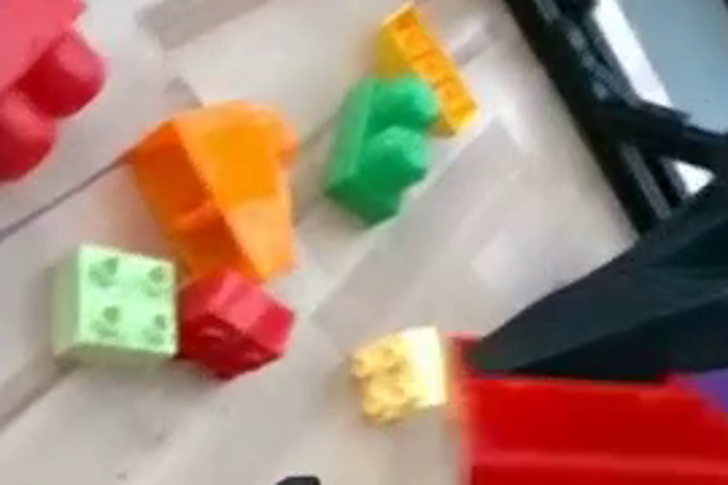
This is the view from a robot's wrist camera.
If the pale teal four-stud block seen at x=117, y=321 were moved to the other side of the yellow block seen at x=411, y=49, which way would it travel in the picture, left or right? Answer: right
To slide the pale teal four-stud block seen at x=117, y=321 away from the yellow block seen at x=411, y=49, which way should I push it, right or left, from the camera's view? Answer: left
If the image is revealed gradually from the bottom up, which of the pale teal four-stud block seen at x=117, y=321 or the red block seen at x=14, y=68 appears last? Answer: the red block
